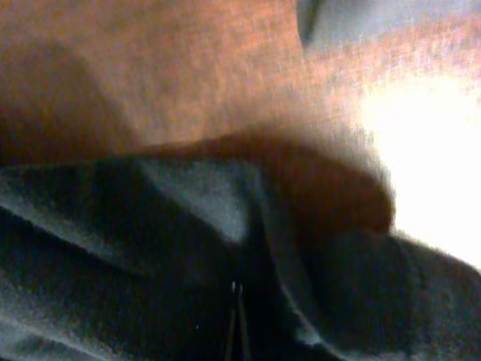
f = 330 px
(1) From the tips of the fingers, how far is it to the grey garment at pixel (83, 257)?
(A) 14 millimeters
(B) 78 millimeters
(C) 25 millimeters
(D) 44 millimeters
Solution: (D) 44 millimeters
